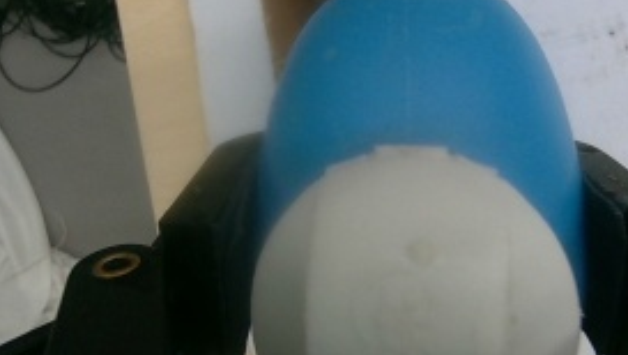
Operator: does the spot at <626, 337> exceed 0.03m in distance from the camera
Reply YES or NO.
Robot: YES
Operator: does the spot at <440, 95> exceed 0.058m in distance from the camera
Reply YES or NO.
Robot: YES
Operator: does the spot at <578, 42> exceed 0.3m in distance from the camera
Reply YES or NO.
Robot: YES
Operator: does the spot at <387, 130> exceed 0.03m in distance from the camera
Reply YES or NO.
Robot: YES
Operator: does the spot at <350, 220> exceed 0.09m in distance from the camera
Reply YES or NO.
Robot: NO
